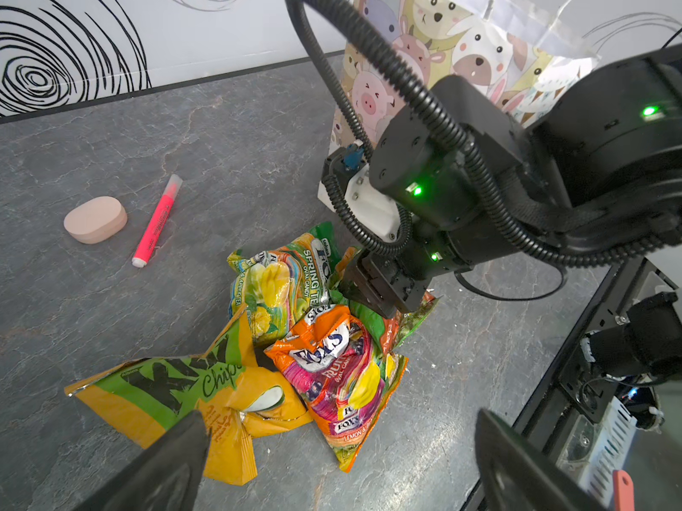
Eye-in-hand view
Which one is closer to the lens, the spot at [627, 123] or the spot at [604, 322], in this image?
the spot at [627, 123]
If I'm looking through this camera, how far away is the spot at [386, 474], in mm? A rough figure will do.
308 mm
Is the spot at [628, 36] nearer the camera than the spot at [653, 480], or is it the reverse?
the spot at [653, 480]
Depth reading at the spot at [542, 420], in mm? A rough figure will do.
375 mm
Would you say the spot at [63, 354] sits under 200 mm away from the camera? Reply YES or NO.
NO
